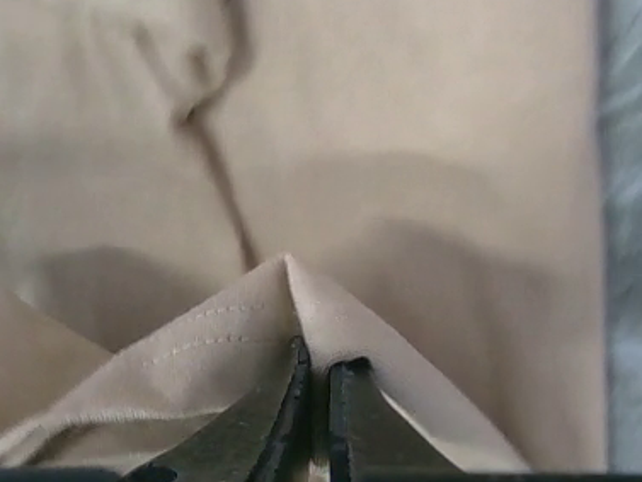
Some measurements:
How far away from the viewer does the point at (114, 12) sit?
Approximately 7.1in

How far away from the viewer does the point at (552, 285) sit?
Approximately 6.6in

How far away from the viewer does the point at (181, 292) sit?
Approximately 8.5in

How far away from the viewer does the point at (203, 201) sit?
Approximately 8.0in

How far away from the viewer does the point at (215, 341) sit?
Approximately 6.4in

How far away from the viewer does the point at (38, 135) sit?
Approximately 8.7in

